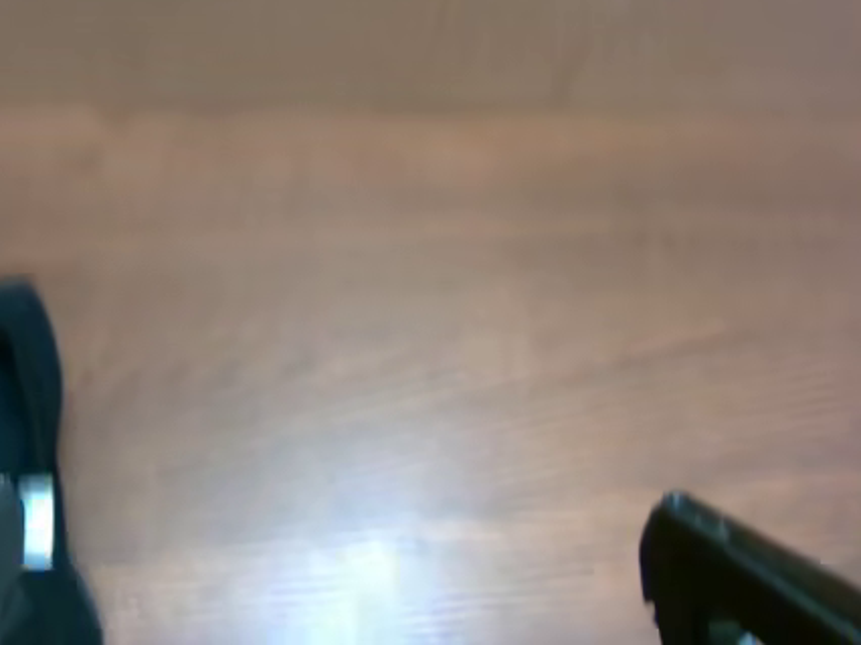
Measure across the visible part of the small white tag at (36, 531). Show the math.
Physical size ≈ 3.9 cm
Edges: (36, 476), (36, 569)
Size in the image = 569 − 476 = 93 px
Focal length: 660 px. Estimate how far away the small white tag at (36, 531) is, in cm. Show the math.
Distance from the camera = focal length × physical size / size in the image = 660 × 3.9 / 93 = 27.7 cm
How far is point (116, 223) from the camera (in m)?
0.501
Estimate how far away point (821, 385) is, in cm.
49.3
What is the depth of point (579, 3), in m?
0.548
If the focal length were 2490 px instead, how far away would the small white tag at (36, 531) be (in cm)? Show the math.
Distance from the camera = focal length × physical size / size in the image = 2490 × 3.9 / 93 = 104.4 cm
